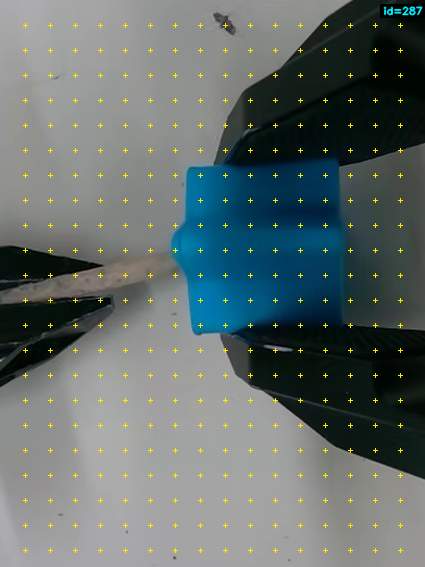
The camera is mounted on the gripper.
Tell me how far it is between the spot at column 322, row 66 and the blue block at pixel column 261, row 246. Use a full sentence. The 3D distance between the spot at column 322, row 66 and the blue block at pixel column 261, row 246 comes to 2.8 cm.
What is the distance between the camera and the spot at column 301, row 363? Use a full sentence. The camera sees the spot at column 301, row 363 at a depth of 6.6 cm.
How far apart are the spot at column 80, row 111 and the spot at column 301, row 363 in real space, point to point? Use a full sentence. Taking depth into account, the spot at column 80, row 111 and the spot at column 301, row 363 are 8.5 cm apart.
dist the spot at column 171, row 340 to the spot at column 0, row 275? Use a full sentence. A string stretched from the spot at column 171, row 340 to the spot at column 0, row 275 would measure 4.0 cm.
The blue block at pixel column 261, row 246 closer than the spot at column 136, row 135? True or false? true
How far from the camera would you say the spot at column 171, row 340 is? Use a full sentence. From the look of it, the spot at column 171, row 340 is 10.8 cm from the camera.
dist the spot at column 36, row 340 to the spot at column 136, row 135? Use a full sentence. A straight line from the spot at column 36, row 340 to the spot at column 136, row 135 would be 5.3 cm long.
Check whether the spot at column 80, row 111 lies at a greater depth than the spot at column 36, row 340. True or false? true
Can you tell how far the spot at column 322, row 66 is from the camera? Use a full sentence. From the viewpoint of this photo, the spot at column 322, row 66 is 6.3 cm away.
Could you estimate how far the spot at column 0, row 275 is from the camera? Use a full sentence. The range from the camera to the spot at column 0, row 275 is 9.1 cm.
